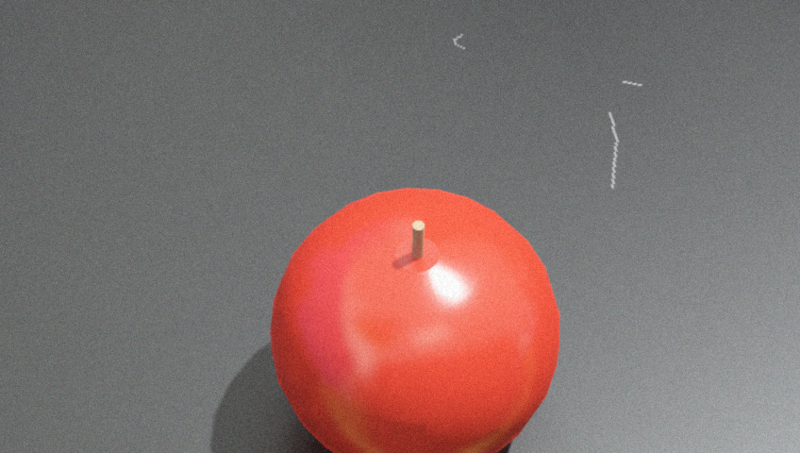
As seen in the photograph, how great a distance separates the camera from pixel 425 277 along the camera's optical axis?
0.418 meters

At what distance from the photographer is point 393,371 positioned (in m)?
0.414

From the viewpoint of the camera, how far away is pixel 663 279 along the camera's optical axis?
19.30 inches

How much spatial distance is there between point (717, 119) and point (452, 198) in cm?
11.2

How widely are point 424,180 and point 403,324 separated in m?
0.099

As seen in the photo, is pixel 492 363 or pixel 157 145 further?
pixel 157 145

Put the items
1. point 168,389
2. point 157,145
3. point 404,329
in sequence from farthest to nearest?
point 157,145
point 168,389
point 404,329

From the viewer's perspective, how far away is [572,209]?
503mm

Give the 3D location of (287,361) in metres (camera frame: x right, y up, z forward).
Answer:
(-0.024, -0.029, 0.430)

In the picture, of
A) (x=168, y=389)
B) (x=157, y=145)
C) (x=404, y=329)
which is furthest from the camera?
(x=157, y=145)

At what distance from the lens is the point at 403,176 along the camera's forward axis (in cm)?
50.9

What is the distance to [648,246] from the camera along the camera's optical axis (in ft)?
1.628

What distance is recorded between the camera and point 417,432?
420 millimetres

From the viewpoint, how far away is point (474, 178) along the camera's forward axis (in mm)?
508

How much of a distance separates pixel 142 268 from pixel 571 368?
0.107 m

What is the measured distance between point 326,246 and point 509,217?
0.084 m

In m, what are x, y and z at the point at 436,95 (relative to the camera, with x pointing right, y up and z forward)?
(0.009, 0.034, 0.525)

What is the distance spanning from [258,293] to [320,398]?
0.068 m

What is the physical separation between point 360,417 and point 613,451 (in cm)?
7.2

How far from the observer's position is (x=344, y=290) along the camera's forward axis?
0.420 metres

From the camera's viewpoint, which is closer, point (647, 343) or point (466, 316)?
point (466, 316)

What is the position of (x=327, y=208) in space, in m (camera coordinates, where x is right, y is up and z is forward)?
(-0.018, 0.005, 0.502)

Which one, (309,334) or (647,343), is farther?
(647,343)
